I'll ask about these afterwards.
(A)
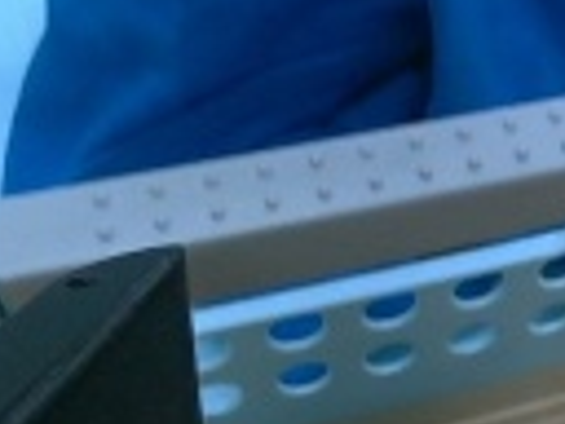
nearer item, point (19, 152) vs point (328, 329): point (328, 329)
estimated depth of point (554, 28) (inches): 6.5
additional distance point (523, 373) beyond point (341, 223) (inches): 2.8
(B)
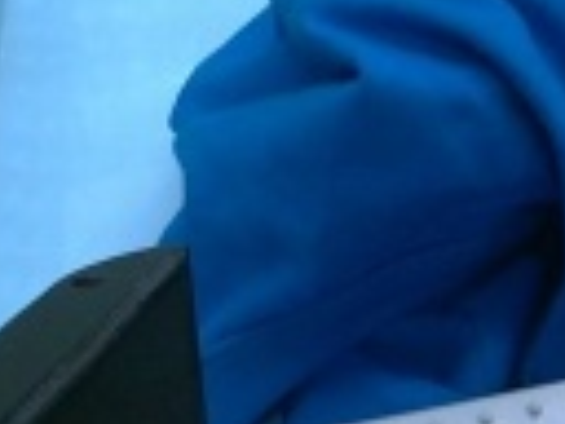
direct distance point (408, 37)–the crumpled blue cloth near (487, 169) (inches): 1.0
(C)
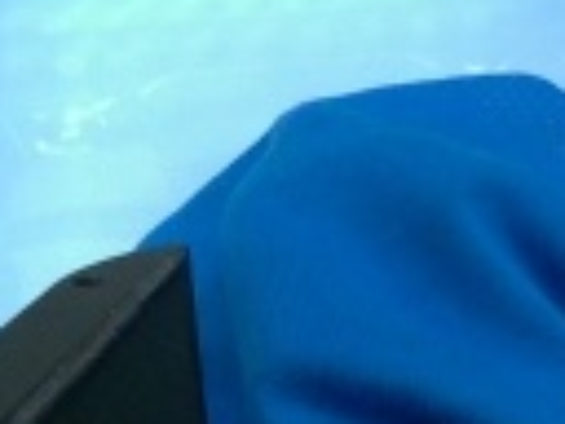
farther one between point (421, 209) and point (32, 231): point (32, 231)
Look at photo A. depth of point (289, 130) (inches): 7.4
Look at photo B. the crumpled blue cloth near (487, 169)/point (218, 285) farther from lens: point (218, 285)
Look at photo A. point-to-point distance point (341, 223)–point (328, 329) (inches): 1.8
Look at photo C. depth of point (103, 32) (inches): 10.4
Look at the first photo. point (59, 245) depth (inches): 4.3
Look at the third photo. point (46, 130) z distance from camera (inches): 9.6
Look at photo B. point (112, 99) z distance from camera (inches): 11.3
